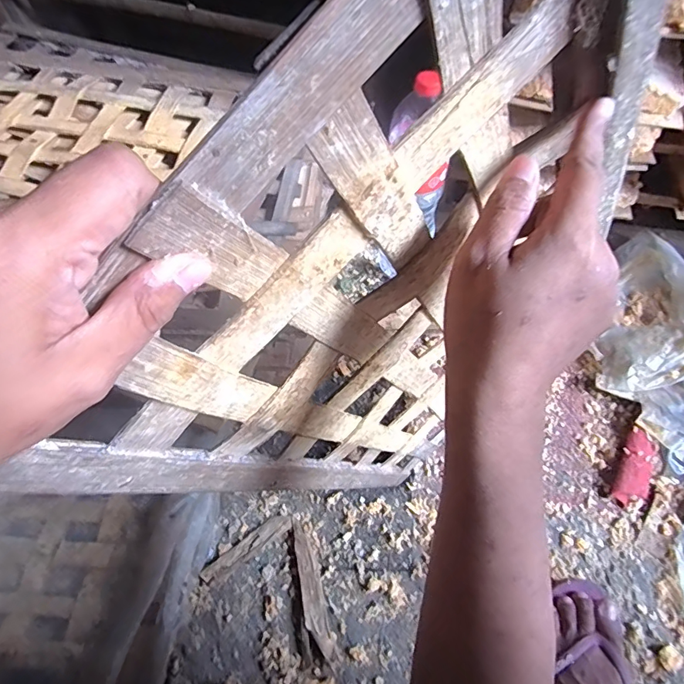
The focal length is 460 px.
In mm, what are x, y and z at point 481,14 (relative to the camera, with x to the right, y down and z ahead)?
(50, -117, 171)

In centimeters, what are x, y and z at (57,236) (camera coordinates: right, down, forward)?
(-7.7, -2.8, 12.6)

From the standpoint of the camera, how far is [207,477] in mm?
286

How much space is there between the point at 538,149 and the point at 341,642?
560 mm

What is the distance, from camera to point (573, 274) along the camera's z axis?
0.668 feet

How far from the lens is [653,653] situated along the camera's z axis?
523 mm

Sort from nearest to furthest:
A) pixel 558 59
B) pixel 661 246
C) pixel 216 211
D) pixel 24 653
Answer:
pixel 216 211
pixel 558 59
pixel 24 653
pixel 661 246

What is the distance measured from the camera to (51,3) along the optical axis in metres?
0.834

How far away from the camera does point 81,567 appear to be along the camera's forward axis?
20.48 inches

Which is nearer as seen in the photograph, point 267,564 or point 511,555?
point 511,555

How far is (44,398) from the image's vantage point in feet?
0.452

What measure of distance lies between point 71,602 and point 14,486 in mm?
414

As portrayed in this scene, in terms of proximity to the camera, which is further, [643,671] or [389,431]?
[643,671]

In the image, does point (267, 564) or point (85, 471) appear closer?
point (85, 471)

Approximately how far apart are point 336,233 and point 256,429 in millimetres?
137

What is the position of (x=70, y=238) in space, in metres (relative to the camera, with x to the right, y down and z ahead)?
(-0.075, -0.028, 0.128)

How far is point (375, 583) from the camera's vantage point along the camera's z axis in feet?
1.870

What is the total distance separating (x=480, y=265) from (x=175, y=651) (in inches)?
23.55

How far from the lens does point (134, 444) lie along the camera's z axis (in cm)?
22.7

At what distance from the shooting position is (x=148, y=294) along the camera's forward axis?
0.506 ft

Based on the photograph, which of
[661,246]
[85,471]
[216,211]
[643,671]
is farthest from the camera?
[661,246]

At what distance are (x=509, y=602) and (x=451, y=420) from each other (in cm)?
9.8

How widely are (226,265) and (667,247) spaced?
74.9 centimetres
